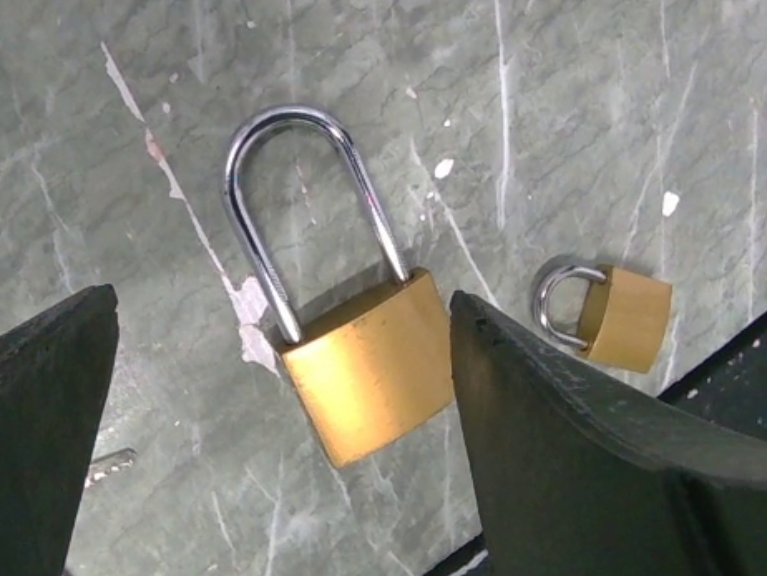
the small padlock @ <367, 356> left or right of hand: right
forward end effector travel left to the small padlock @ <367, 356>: 0.03 m
